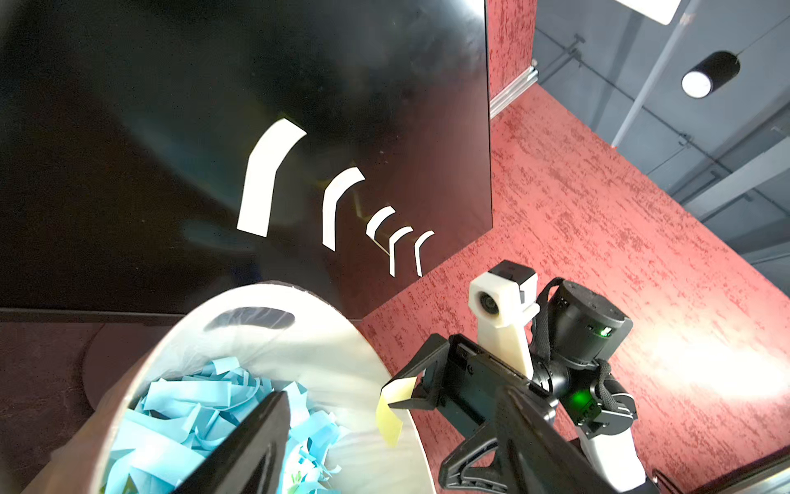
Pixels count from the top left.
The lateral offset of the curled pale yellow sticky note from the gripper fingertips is 0.3 centimeters to the right.
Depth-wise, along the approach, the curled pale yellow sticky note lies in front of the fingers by 9.0 centimeters.
